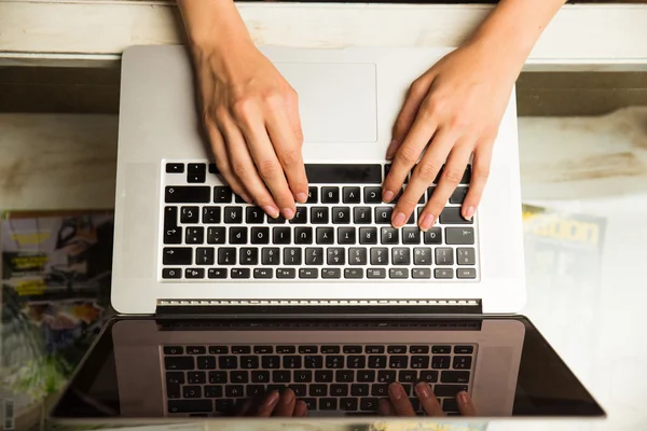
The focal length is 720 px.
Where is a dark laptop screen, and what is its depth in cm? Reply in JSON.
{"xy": [324, 369], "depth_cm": 54.6}
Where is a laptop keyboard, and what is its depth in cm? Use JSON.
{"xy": [313, 231], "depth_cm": 59.0}
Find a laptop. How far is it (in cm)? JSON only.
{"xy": [306, 266], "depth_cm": 58.6}
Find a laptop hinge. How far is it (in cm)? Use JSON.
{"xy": [318, 306], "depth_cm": 58.9}
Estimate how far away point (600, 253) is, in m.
0.696
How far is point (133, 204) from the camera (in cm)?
59.5
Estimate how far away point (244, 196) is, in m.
0.591
